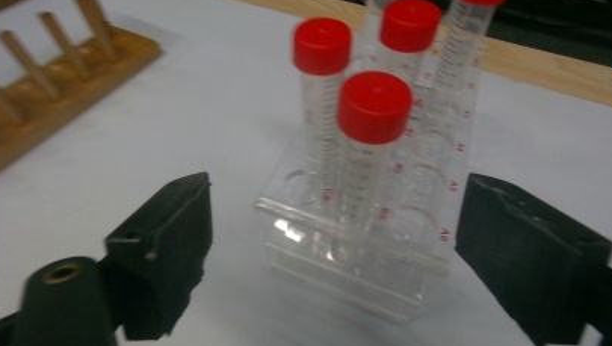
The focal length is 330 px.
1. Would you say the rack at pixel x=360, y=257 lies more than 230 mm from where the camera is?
nope
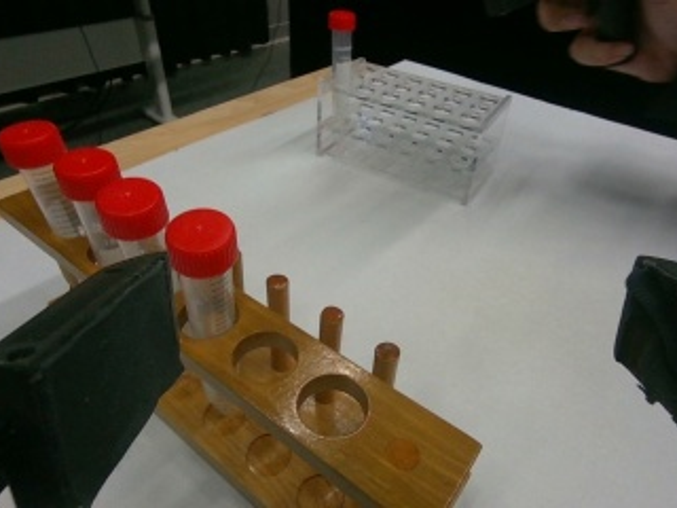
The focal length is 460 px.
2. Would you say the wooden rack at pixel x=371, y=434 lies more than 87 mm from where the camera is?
yep
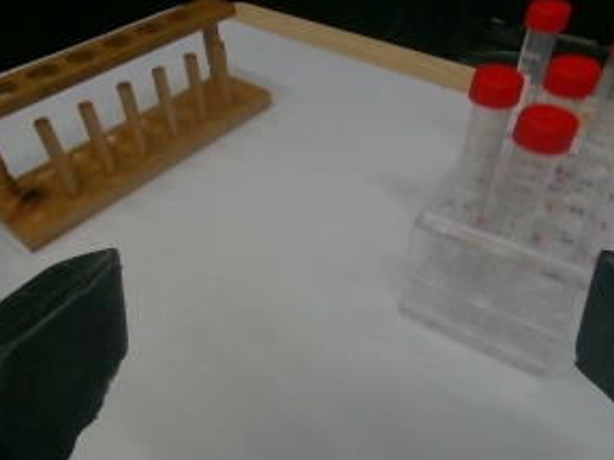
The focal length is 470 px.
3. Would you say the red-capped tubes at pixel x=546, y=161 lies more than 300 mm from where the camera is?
nope
